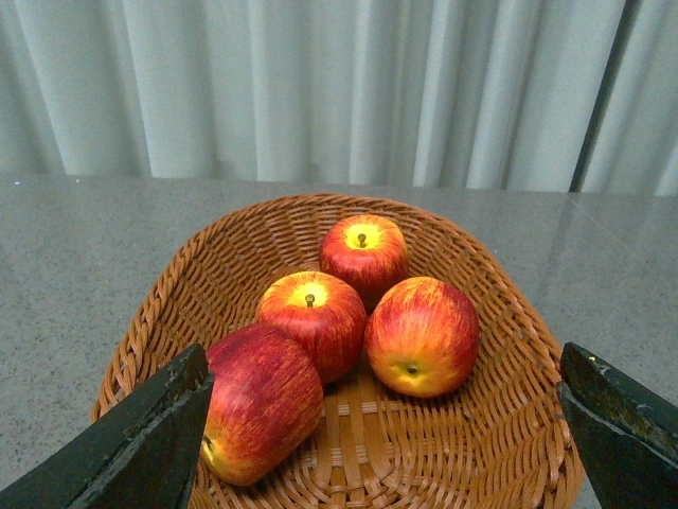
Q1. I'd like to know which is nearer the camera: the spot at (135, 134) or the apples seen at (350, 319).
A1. The apples seen at (350, 319), I think.

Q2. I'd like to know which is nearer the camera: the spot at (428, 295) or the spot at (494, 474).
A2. The spot at (494, 474), I think.

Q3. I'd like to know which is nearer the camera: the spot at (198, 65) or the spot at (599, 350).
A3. The spot at (599, 350), I think.

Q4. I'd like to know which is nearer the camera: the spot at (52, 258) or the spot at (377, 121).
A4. The spot at (52, 258), I think.

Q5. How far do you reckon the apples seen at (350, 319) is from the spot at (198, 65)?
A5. My estimate is 19.4 in.

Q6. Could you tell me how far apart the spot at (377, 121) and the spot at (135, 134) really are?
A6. Roughly 14.6 in in a straight line.

